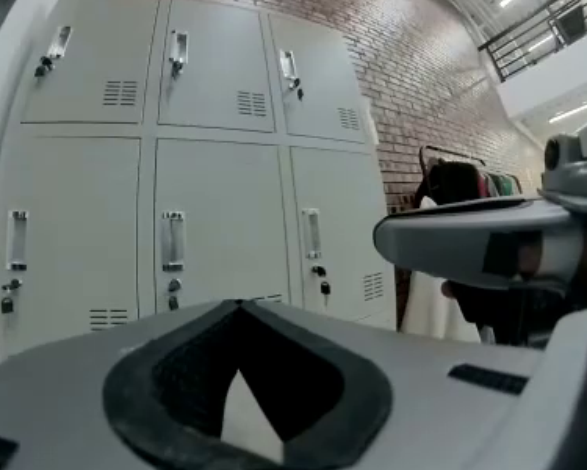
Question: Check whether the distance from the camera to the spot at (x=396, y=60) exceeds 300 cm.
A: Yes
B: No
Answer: B: No

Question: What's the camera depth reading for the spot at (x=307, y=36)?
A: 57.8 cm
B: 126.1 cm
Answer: A: 57.8 cm

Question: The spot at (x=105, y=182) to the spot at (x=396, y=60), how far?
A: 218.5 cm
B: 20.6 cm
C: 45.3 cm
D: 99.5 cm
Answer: A: 218.5 cm

